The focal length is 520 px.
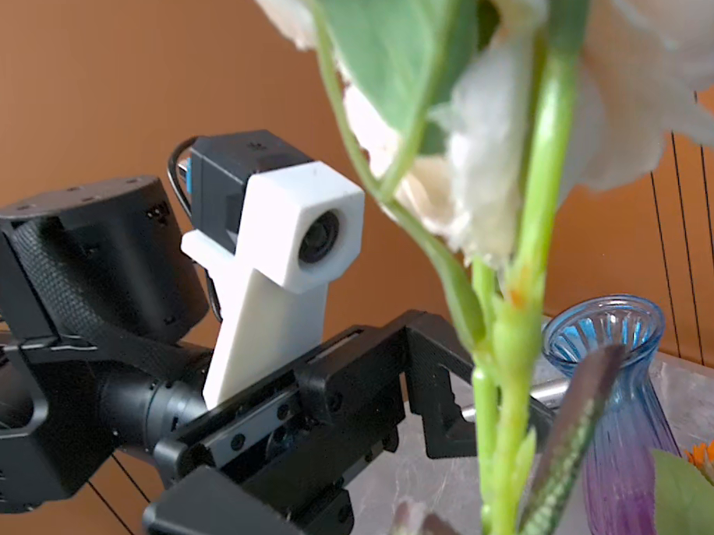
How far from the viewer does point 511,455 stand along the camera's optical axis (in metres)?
0.071

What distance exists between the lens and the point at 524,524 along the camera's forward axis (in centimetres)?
7.7

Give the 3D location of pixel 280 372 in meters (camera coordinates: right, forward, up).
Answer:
(-0.028, 0.224, -0.041)

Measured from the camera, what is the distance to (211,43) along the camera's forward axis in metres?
0.758

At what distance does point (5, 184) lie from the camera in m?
0.705

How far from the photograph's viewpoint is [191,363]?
258mm

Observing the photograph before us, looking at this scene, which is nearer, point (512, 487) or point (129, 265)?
point (512, 487)

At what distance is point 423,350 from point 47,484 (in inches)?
6.89

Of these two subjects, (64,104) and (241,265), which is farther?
(64,104)

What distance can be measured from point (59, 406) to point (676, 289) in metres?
0.664

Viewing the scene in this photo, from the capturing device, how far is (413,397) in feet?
0.827

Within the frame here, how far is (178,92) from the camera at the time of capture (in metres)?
0.751

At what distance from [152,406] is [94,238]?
68 mm

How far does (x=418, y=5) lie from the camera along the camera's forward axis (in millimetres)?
59

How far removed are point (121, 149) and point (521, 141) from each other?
74.3cm

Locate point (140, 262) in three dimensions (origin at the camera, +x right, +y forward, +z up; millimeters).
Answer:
(-84, 248, 0)

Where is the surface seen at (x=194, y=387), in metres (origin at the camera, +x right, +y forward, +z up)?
(-0.065, 0.244, -0.049)

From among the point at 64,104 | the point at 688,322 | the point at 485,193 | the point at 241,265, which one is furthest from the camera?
the point at 64,104

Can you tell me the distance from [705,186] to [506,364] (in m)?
0.609

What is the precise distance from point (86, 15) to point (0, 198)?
21.0 cm

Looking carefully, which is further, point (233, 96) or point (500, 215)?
point (233, 96)

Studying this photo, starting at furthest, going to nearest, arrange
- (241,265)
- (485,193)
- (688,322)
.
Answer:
(688,322) > (241,265) > (485,193)

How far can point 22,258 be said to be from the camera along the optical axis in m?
0.249
